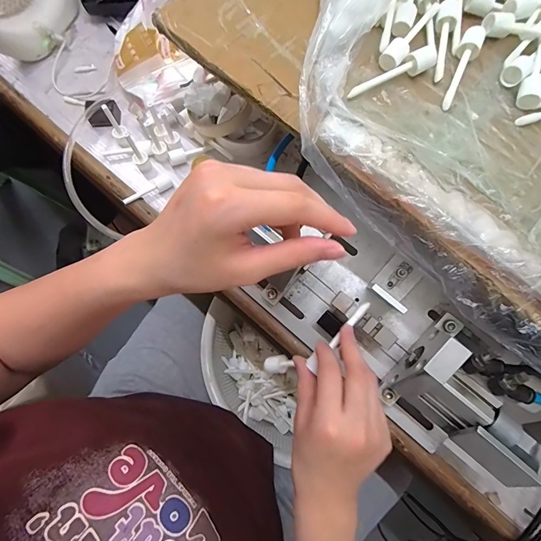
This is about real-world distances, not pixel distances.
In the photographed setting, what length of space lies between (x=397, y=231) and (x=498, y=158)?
0.353 feet

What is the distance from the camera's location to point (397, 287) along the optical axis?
0.344 metres

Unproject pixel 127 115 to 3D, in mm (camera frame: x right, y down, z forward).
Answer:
(-201, -218, 471)

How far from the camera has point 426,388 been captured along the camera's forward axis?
292 millimetres

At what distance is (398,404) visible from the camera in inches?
13.60

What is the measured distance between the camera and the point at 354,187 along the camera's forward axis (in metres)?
0.278

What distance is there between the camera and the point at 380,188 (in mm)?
265

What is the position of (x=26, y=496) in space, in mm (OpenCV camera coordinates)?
(-125, 116, 172)

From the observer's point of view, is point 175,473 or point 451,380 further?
point 451,380

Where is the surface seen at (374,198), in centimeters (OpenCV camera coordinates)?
(8.4, -5.9, 27.1)

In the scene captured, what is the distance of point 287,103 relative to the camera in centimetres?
30.1

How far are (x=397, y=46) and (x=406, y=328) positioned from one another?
26.7cm

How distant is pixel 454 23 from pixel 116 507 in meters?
0.470

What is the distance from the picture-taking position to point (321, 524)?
26.3 centimetres

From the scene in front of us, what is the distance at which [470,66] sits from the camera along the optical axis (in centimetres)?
30.6

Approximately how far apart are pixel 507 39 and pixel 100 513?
495 millimetres

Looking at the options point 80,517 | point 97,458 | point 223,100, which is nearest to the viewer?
point 80,517

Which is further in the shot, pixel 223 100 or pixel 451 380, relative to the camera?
pixel 223 100

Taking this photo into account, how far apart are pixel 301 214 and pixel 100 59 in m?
0.510

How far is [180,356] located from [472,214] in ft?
1.438

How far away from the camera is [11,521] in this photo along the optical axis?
0.164 metres

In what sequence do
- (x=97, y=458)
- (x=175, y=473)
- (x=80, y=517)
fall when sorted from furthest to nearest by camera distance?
(x=175, y=473), (x=97, y=458), (x=80, y=517)

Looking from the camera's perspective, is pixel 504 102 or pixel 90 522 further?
pixel 504 102
